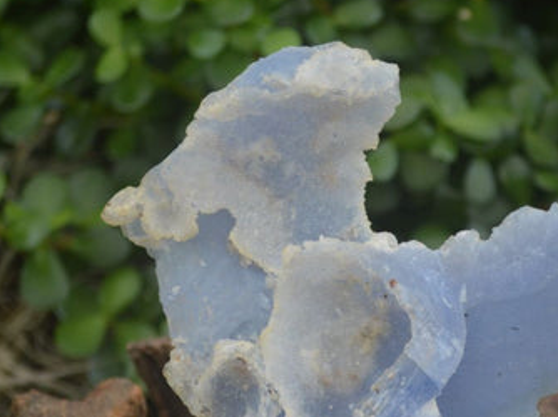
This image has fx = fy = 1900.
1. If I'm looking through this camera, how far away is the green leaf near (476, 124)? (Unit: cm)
48.4cm
